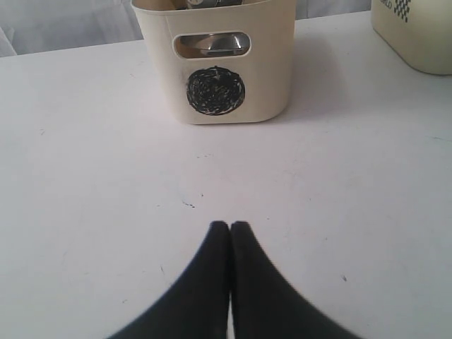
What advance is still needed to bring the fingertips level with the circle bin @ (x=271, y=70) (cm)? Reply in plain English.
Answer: The forward offset of the circle bin @ (x=271, y=70) from the gripper's fingertips along the gripper's pointing direction is 28.3 centimeters.
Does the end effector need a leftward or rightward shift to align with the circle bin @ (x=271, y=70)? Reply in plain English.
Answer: Measured against the claw, the circle bin @ (x=271, y=70) lies right.
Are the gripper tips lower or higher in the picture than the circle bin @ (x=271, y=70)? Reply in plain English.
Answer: The gripper tips are lower in the picture.
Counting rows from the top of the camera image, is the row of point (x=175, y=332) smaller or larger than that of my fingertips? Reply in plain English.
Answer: The row number is larger for point (x=175, y=332).
